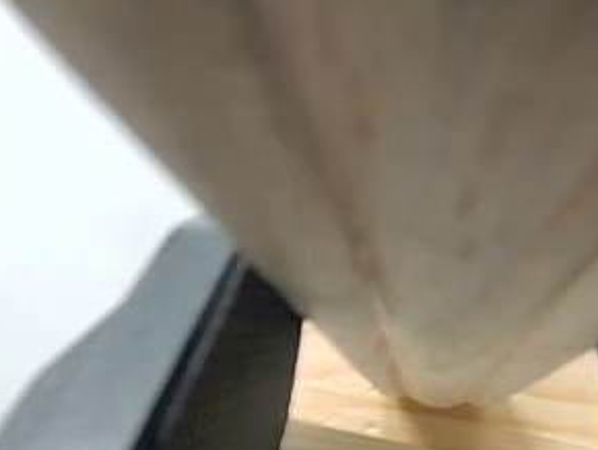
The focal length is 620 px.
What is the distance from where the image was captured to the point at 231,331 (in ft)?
0.222

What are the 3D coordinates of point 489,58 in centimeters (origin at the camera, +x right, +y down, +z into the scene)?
(1.3, -1.1, 4.1)

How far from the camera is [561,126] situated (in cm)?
4.4

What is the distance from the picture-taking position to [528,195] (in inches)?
2.03

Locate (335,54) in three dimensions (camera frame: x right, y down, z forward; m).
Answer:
(0.003, -0.012, 0.045)

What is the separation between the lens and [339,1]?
0.041 meters

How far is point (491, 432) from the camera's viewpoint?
0.146 metres

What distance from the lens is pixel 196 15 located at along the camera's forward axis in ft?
0.147

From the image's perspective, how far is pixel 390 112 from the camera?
0.158 ft

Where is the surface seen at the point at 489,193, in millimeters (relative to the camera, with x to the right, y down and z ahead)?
(17, -3, 53)

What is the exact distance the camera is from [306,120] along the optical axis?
0.169 ft

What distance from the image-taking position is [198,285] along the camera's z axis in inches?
2.71
